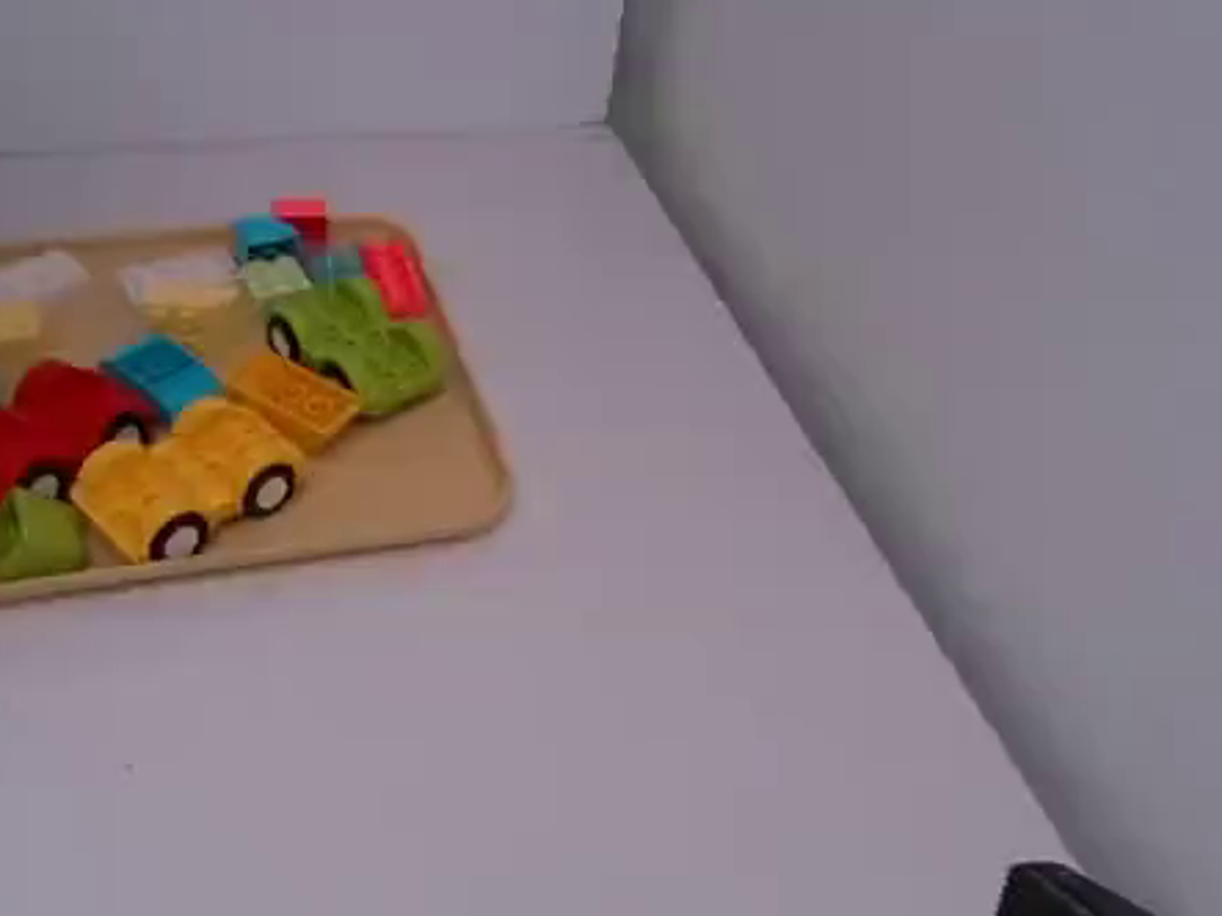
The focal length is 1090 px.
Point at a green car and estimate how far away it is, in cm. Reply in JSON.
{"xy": [337, 329], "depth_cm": 56.6}
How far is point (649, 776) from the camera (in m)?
0.43
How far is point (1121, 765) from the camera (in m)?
0.42
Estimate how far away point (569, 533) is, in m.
0.51
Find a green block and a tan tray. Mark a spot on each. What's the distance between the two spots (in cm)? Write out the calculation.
Green block: pixel (31, 536), depth ≈ 45.0 cm
Tan tray: pixel (417, 478), depth ≈ 52.7 cm
Gap across the image ≈ 16.0 cm
Depth gap = 52.7 - 45.0 = 7.7 cm
Distance = √(gap across the image² + depth gap²) = √(16.0² + 7.7²) = 17.8 cm
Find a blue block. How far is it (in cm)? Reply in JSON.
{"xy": [158, 368], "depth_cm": 53.8}
